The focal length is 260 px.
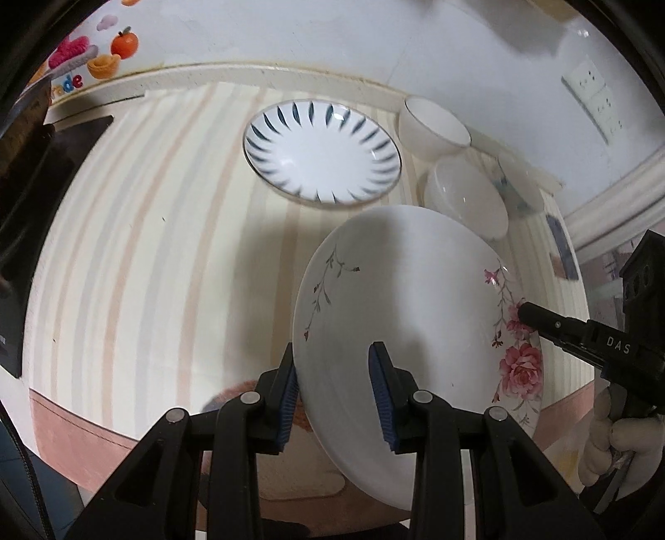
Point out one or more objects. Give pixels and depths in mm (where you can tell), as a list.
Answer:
- blue-patterned plate [322,151]: 280 mm
- socket [594,99]

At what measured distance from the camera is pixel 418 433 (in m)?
0.064

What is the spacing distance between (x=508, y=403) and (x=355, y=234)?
0.561 feet

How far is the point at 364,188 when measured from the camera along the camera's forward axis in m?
0.275

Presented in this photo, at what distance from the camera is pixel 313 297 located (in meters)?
0.128

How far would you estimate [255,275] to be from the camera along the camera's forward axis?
0.212m

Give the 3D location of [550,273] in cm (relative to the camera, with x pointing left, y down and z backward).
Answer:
(-39.4, -1.2, -33.7)

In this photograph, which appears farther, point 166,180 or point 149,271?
point 166,180

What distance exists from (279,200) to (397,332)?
170 mm

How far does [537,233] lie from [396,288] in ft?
1.325

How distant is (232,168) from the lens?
242 mm

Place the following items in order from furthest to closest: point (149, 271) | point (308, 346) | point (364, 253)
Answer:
1. point (149, 271)
2. point (364, 253)
3. point (308, 346)

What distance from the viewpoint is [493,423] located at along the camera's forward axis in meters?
0.058

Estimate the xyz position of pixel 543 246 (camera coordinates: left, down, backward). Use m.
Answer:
(-0.398, -0.064, -0.356)

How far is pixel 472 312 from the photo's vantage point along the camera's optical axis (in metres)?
0.181

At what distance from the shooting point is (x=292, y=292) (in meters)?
0.216

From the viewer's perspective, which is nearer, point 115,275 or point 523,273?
point 115,275

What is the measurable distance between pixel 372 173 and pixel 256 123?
0.151m
